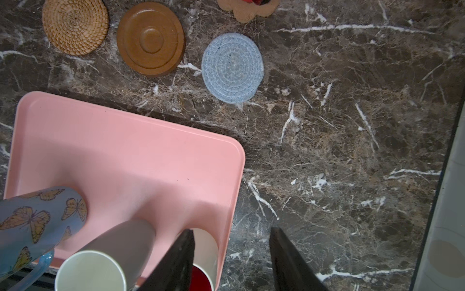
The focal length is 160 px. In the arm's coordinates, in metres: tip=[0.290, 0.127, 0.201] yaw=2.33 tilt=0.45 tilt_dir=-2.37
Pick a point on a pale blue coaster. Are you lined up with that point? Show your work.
Pale blue coaster: pixel (231, 59)
Where the gripper would land: (231, 173)
Offset right in the picture ≈ 0.000 m
Offset up in the picture ≈ 0.180 m
Picture right, in the arm's axes = (cos(yaw), sin(yaw)) = (cos(2.33), sin(2.33)) = (-0.688, 0.725)
Picture up, in the arm's axes = (-sin(yaw), cos(yaw)) = (-0.725, -0.688)
Move = offset right × picture right + offset up × picture up = 0.000 × (-0.688, 0.725) + 0.180 × (-0.725, -0.688) = (-0.131, -0.124) m
Goal = tip + move = (0.290, 0.127) + (-0.131, -0.124) = (0.159, 0.003) m
Length of the move = √((-0.131)² + (-0.124)²) = 0.180 m
Lined up (within 0.02 m)? 0.180 ≥ 0.02, so no
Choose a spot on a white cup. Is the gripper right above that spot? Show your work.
White cup: pixel (105, 267)
Where the gripper would land: (231, 173)
Offset right in the picture ≈ -0.163 m
Offset up in the picture ≈ -0.099 m
Picture right, in the arm's axes = (cos(yaw), sin(yaw)) = (cos(2.33), sin(2.33)) = (-0.688, 0.725)
Picture up, in the arm's axes = (-sin(yaw), cos(yaw)) = (-0.725, -0.688)
Move = offset right × picture right + offset up × picture up = -0.163 × (-0.688, 0.725) + (-0.099) × (-0.725, -0.688) = (0.184, -0.050) m
Goal = tip + move = (0.290, 0.127) + (0.184, -0.050) = (0.474, 0.077) m
Length of the move = √(0.184² + (-0.050)²) = 0.191 m
Lined up (within 0.02 m)? 0.191 ≥ 0.02, so no
